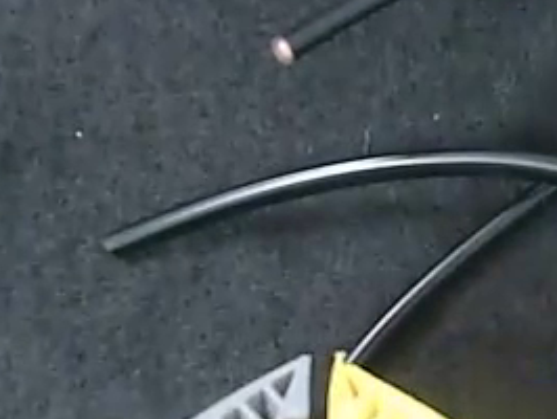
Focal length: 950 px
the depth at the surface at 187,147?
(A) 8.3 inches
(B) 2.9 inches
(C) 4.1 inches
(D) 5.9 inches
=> D
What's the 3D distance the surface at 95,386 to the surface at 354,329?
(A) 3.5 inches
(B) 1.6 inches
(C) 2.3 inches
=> B
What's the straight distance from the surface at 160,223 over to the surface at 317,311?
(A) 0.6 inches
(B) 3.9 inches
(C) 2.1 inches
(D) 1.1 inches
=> D
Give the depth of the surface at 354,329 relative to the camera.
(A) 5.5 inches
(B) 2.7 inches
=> A
